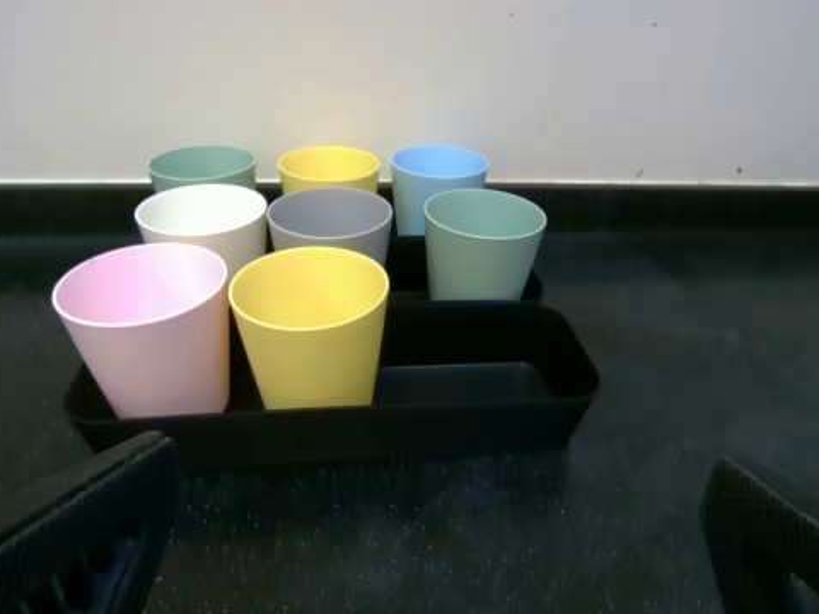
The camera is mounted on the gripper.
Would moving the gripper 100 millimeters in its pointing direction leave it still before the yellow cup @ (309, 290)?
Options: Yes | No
Yes
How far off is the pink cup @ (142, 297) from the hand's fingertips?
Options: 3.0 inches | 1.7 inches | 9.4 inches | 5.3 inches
9.4 inches
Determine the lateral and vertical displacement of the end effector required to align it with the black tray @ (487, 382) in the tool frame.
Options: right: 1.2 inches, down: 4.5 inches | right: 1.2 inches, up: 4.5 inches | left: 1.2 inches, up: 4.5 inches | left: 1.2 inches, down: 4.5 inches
right: 1.2 inches, down: 4.5 inches
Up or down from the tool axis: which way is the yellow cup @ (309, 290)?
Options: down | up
down
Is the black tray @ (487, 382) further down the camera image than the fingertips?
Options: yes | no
no
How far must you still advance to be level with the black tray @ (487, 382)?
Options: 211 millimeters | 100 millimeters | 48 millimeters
211 millimeters
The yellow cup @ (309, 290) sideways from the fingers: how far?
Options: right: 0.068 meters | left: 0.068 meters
left: 0.068 meters
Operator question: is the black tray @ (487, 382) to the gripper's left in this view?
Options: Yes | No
No
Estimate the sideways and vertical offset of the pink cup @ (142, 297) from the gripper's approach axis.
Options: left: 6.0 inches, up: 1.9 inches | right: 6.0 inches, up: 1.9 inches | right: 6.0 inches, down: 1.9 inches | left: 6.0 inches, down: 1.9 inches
left: 6.0 inches, down: 1.9 inches
